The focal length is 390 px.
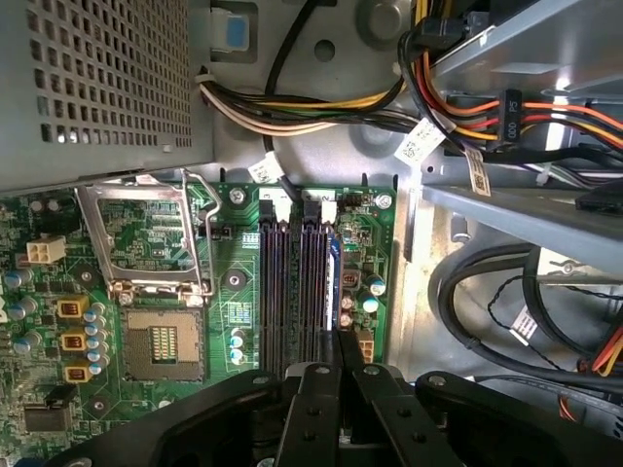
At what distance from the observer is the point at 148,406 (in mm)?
211

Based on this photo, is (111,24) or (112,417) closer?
(111,24)

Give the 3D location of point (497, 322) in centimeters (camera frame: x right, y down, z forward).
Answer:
(10.4, 4.7, 21.3)

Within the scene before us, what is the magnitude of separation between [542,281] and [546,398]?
112 millimetres

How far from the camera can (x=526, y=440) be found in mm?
84

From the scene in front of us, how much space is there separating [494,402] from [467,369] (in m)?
0.143

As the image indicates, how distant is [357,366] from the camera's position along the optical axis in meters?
0.124

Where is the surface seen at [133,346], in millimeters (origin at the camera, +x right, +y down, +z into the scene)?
(-93, 57, 200)

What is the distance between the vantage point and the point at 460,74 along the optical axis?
0.138 meters

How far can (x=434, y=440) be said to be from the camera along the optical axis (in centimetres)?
7.6

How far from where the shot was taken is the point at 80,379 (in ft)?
0.648

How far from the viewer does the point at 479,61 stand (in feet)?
0.389

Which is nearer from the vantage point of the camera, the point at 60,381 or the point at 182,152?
the point at 182,152

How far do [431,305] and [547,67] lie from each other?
0.135 meters

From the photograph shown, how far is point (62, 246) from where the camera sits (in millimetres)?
186

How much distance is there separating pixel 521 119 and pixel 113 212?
0.192 m

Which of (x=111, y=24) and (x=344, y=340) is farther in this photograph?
(x=344, y=340)
